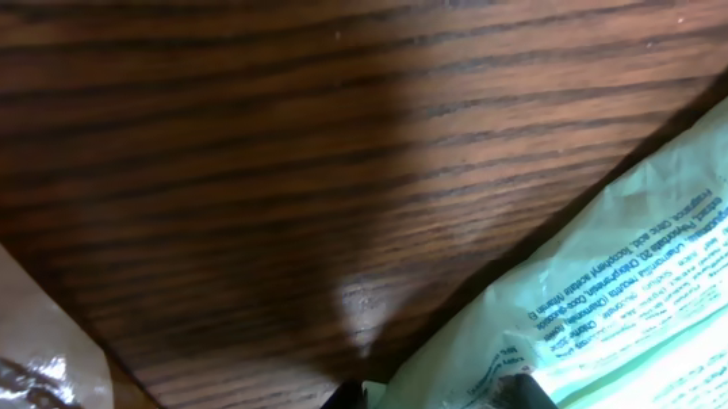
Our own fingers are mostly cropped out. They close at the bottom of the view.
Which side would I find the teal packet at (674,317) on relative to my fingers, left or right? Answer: right
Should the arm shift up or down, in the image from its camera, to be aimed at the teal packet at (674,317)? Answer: up
